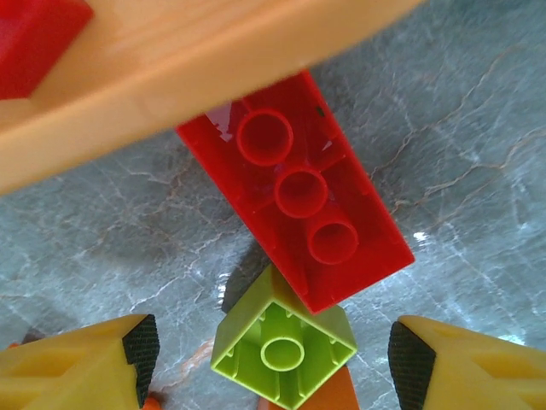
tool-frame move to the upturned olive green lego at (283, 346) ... right by 0 cm, down by 1 cm and forward by 0 cm
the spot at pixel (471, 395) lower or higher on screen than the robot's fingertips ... lower
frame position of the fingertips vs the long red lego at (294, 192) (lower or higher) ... lower
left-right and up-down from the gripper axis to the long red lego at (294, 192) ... right by 1 cm and up by 4 cm
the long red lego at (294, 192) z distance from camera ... 8 cm
